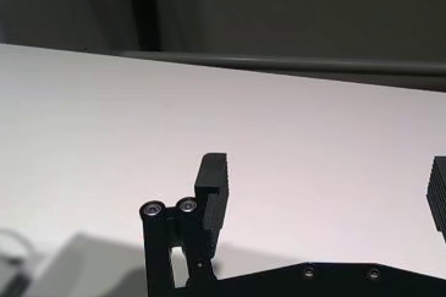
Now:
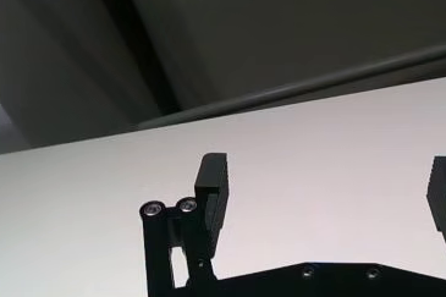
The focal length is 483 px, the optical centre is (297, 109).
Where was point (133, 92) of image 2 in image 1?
[120, 16]
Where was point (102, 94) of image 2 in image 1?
[89, 8]
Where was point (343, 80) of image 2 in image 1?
[345, 68]
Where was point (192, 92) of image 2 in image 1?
[179, 33]
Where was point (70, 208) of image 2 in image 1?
[59, 119]
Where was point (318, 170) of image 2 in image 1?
[345, 153]
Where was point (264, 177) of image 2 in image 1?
[286, 145]
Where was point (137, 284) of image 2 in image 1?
[138, 221]
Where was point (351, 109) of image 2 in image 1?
[381, 100]
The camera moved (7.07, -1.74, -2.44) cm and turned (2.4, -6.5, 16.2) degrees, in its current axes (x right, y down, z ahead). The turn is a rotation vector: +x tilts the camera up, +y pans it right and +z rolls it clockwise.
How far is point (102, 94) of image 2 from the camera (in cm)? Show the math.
In image 1: (89, 8)
Lens distortion: small
With the camera's turn undone = (89, 8) rotated by (-2.4, 6.5, -16.2) degrees = (136, 84)
Parallax in x = 136 - 102 = 34 px
Pixels from centre = 136 - 297 = -161 px
Depth = (focal length · move right - pixels from centre · move ahead) / parallax = (483 · 7.07 - (-161) · (-2.44)) / 34 = (3414.81 - 392.84) / 34 = 3021.97 / 34 = 88.9 cm
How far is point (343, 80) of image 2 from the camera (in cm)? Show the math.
In image 1: (345, 68)
Lens distortion: small
With the camera's turn undone = (345, 68) rotated by (-2.4, 6.5, -16.2) degrees = (389, 68)
Parallax in x = 389 - 343 = 46 px
Pixels from centre = 389 - 297 = 92 px
Depth = (focal length · move right - pixels from centre · move ahead) / parallax = (483 · 7.07 - 92 · (-2.44)) / 46 = (3414.81 - (-224.48)) / 46 = 3639.29 / 46 = 79.1 cm
